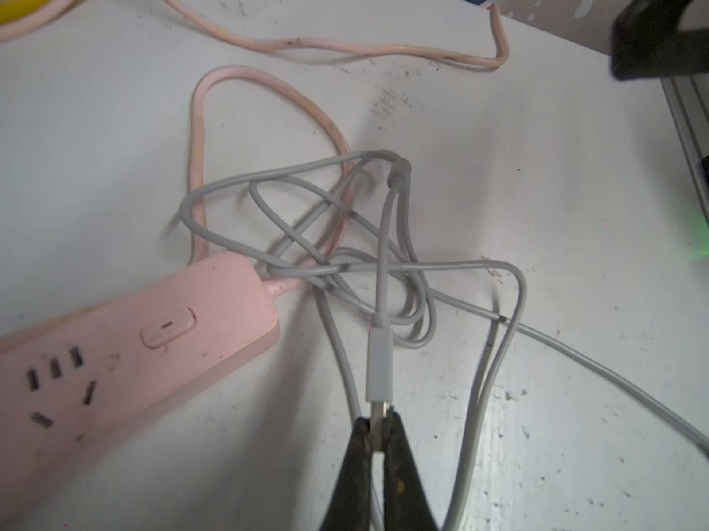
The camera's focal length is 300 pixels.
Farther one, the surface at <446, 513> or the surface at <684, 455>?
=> surface at <684, 455>
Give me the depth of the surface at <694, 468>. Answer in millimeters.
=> 147
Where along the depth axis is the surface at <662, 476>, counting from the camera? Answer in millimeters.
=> 144
